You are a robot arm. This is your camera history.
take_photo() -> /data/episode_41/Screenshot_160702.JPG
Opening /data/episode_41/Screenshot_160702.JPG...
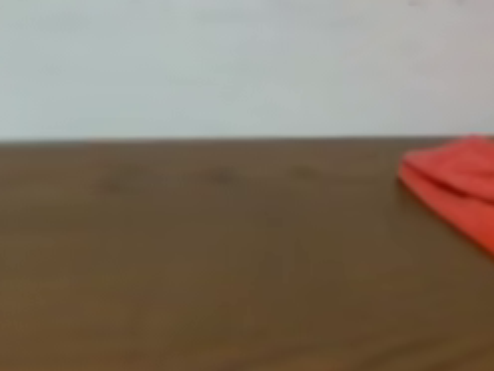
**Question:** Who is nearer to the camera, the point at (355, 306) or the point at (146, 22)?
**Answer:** point at (355, 306)

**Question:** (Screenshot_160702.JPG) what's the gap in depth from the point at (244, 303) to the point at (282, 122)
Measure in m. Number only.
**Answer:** 0.227

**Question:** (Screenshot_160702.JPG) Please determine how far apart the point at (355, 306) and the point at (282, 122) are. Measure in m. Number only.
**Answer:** 0.261

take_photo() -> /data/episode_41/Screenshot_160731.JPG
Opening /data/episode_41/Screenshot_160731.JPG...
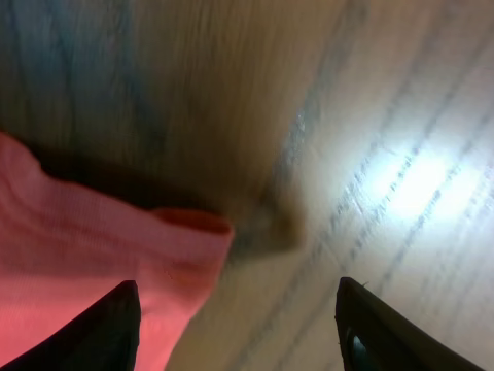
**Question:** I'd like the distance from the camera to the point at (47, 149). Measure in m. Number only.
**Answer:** 0.100

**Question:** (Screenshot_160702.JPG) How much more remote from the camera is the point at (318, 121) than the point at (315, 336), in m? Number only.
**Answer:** 0.256

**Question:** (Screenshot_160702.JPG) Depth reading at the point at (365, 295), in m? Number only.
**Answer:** 0.418

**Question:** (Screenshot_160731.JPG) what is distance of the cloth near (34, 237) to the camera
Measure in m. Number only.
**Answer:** 0.101

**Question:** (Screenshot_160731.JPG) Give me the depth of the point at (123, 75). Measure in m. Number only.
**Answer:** 0.093

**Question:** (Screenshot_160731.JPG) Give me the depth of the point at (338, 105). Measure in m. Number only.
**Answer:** 0.096

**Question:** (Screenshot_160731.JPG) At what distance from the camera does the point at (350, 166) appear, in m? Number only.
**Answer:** 0.103

